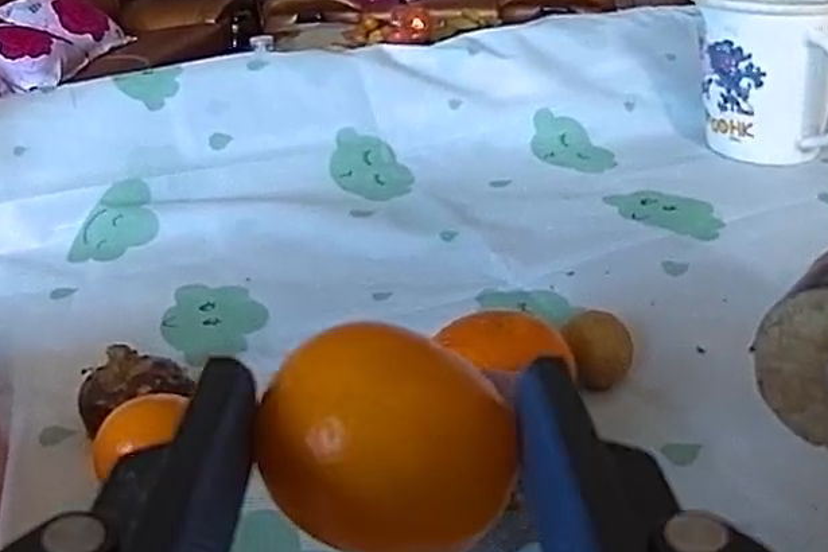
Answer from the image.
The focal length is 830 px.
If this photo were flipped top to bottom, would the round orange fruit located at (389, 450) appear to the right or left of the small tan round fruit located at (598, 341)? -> left
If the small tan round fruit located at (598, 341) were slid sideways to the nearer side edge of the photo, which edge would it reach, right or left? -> right
